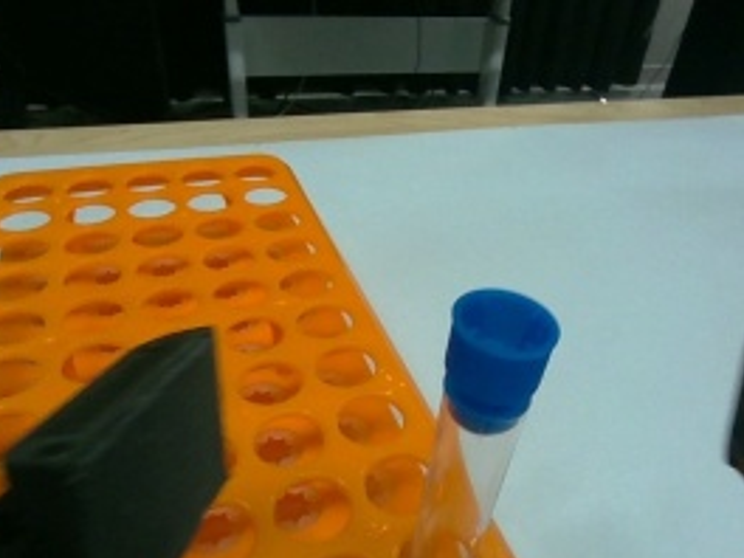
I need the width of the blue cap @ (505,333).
approximately 1.5 cm
